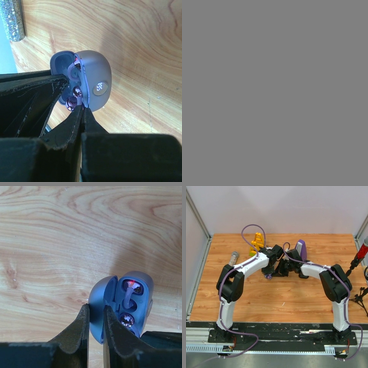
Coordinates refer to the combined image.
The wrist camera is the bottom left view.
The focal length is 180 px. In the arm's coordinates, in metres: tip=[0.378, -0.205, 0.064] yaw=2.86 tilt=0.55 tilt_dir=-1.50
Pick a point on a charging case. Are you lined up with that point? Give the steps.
Charging case: pixel (138, 308)
Going straight down, the gripper lands at: (107, 287)
Gap right in the image ≈ 0.032 m
Gap up in the image ≈ 0.004 m
Image right, in the arm's axes = (cos(yaw), sin(yaw)) = (cos(2.86), sin(2.86)) = (-0.961, 0.278)
Image up, in the arm's axes = (-sin(yaw), cos(yaw)) = (-0.278, -0.961)
Move = gap right * image right + gap up * image up = 0.032 * (-0.961, 0.278) + 0.004 * (-0.278, -0.961) = (-0.032, 0.005) m
New position = tip + move = (0.378, -0.205) + (-0.032, 0.005) = (0.346, -0.200) m
Length of the move = sqrt((-0.032)^2 + 0.005^2) = 0.032 m
Lined up (within 0.02 m)? 0.032 >= 0.02, so no
